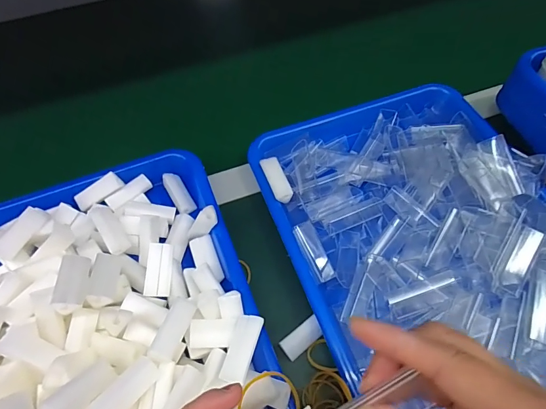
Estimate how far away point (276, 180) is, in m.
0.352
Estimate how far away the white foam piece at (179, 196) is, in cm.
37.5
